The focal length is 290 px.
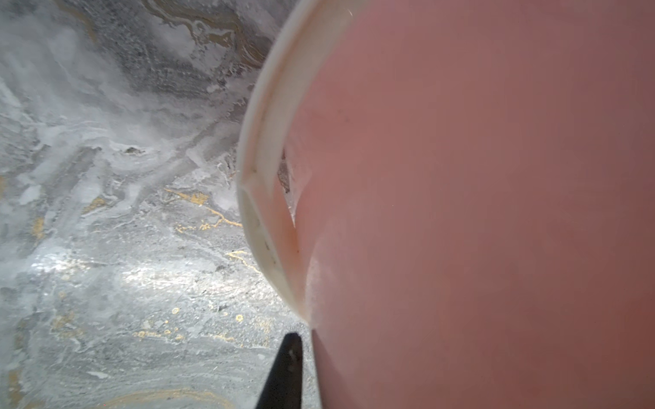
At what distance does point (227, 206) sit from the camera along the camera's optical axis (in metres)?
0.18

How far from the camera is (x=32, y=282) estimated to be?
150mm

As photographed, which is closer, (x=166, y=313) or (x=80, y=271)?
(x=80, y=271)

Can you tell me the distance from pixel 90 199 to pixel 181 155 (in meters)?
0.05

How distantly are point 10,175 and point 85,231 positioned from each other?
0.04 metres

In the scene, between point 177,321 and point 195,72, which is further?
point 177,321

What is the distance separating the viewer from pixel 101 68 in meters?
0.14

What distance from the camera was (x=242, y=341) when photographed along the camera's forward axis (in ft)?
0.71

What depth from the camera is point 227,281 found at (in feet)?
0.65

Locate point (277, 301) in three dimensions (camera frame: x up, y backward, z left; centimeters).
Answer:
(-6.8, -22.1, 3.8)

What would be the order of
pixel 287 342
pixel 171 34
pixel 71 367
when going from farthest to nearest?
pixel 71 367, pixel 171 34, pixel 287 342

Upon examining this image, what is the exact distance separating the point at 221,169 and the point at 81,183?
0.07 meters

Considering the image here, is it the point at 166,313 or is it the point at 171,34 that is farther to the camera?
the point at 166,313

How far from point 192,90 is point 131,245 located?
90mm

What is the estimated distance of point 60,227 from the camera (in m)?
0.15

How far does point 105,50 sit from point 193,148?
60 mm

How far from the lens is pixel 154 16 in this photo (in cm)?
14.3

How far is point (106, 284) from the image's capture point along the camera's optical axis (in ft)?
0.54

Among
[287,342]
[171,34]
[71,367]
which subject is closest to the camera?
[287,342]

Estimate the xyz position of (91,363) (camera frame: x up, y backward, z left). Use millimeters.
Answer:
(-88, -173, 141)

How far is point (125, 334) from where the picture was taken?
17.8 cm

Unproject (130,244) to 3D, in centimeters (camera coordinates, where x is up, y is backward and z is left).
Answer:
(-2.1, -16.6, 11.4)

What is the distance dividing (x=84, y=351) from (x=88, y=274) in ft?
0.15
